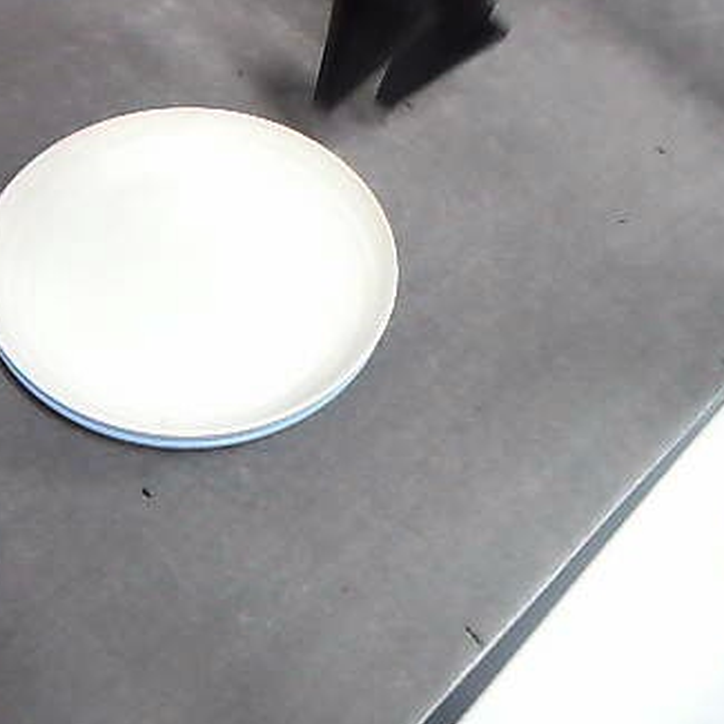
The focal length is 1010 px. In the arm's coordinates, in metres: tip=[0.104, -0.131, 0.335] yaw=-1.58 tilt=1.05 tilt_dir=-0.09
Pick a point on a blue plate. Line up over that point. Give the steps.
Blue plate: at (159, 428)
Where the gripper would land: below the picture
Offset right in the picture ~ -0.059 m
Offset up in the picture ~ 0.187 m
Picture right, in the arm's axes = (cos(yaw), sin(yaw)) = (cos(-1.58), sin(-1.58)) = (-0.009, -1.000)
Picture up, in the arm's axes = (-sin(yaw), cos(yaw)) = (1.000, -0.009)
Move = offset right * picture right + offset up * picture up = -0.059 * (-0.009, -1.000) + 0.187 * (1.000, -0.009) = (0.188, 0.057) m
New position = tip + move = (0.104, -0.131) + (0.188, 0.057) = (0.292, -0.074) m
Length of the move = sqrt(0.188**2 + 0.057**2) = 0.196 m
Lined up already (within 0.02 m)? 0.196 >= 0.02, so no
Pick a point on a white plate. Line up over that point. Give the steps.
White plate: at (186, 268)
Where the gripper would land: below the picture
Offset right in the picture ~ -0.057 m
Offset up in the picture ~ 0.278 m
Picture right, in the arm's axes = (cos(yaw), sin(yaw)) = (cos(-1.58), sin(-1.58)) = (-0.009, -1.000)
Picture up, in the arm's axes = (-sin(yaw), cos(yaw)) = (1.000, -0.009)
Move = offset right * picture right + offset up * picture up = -0.057 * (-0.009, -1.000) + 0.278 * (1.000, -0.009) = (0.279, 0.054) m
New position = tip + move = (0.104, -0.131) + (0.279, 0.054) = (0.383, -0.077) m
Length of the move = sqrt(0.279**2 + 0.054**2) = 0.284 m
Lined up already (within 0.02 m)? 0.284 >= 0.02, so no
